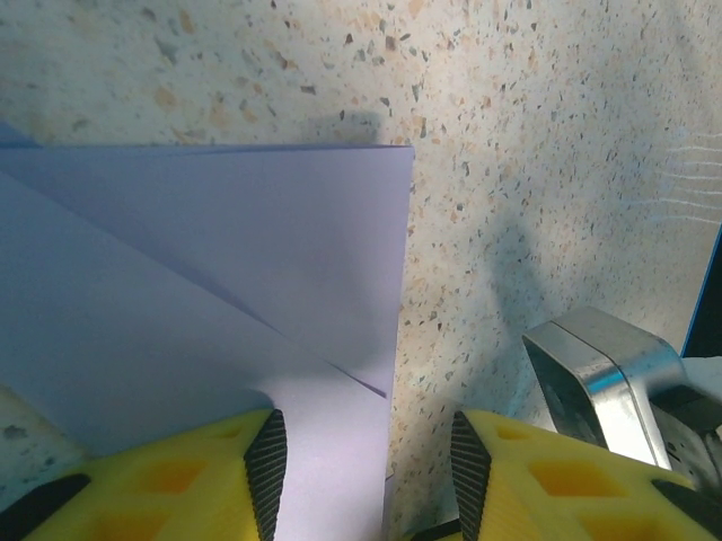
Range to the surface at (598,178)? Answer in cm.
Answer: Estimated at 19.3 cm.
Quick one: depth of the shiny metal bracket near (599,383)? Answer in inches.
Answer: Roughly 3.9 in.
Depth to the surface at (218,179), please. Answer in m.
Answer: It's about 0.072 m away.
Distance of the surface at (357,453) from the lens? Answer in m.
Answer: About 0.115 m.
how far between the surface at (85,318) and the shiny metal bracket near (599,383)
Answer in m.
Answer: It comes to 0.103 m.
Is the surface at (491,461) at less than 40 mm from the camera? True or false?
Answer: false
